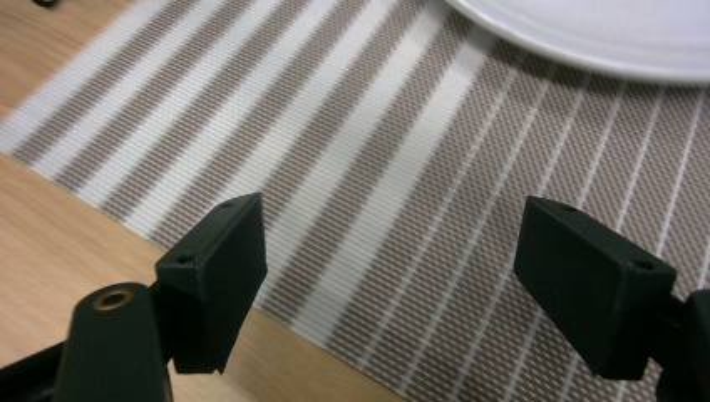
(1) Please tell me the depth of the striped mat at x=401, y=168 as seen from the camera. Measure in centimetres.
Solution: about 12.3 centimetres
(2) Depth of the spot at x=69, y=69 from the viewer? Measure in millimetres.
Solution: about 147 millimetres
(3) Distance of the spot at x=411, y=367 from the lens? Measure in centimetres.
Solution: about 10.0 centimetres
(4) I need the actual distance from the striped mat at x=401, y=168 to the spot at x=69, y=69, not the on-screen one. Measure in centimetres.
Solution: about 14.0 centimetres
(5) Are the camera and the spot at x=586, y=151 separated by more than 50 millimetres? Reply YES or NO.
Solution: YES
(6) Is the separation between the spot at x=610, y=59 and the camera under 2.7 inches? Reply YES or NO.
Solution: NO
